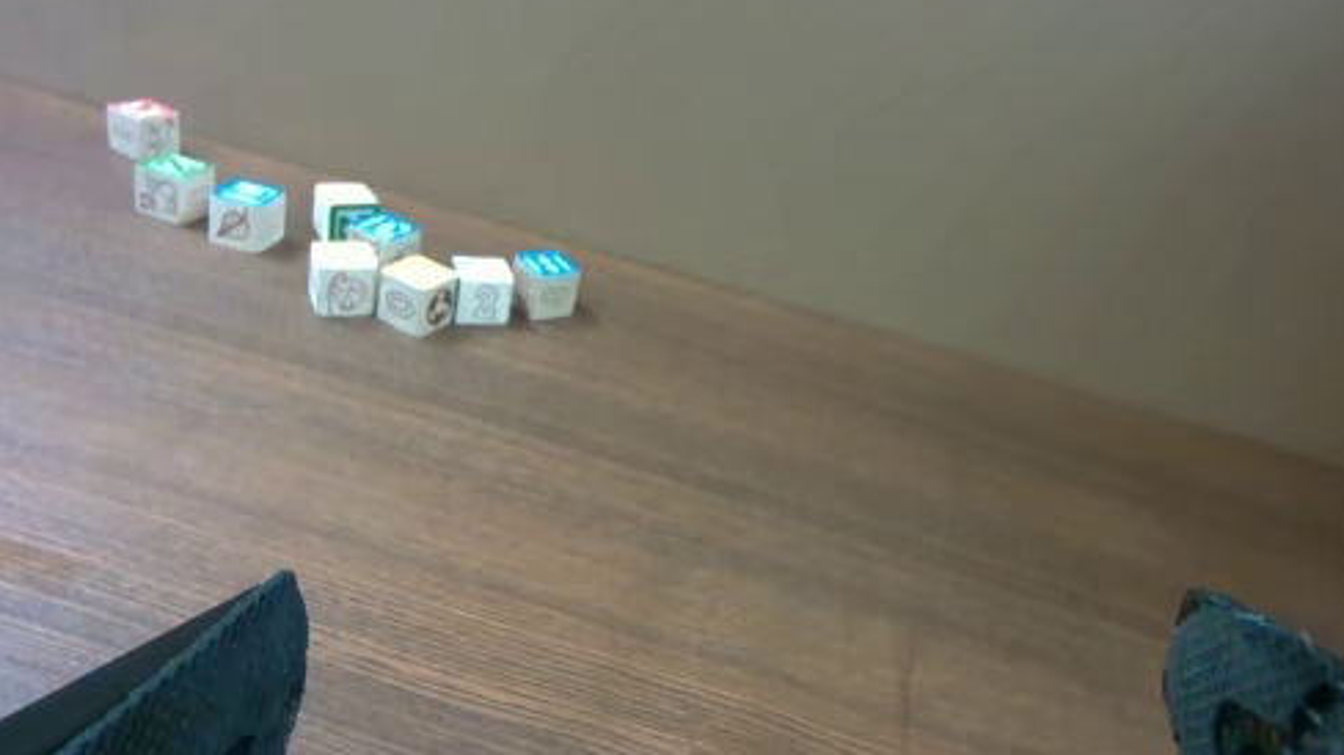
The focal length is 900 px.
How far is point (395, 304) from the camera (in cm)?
47.7
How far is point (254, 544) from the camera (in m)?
0.33
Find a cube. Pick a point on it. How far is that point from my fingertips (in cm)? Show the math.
Where the fingertips would meet: pixel (736, 631), depth ~ 9.5 cm
Cube: pixel (420, 282), depth ~ 47.2 cm
Forward = object depth - fingertip depth = 47.2 - 9.5 = 37.7 cm
Right of the fingertips ~ -16.8 cm
Down from the fingertips ~ -4.6 cm
Distance = sqrt(forward**2 + right**2 + down**2) = sqrt(37.7**2 + (-16.8)**2 + (-4.6)**2) = 41.5 cm
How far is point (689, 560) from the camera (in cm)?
37.8
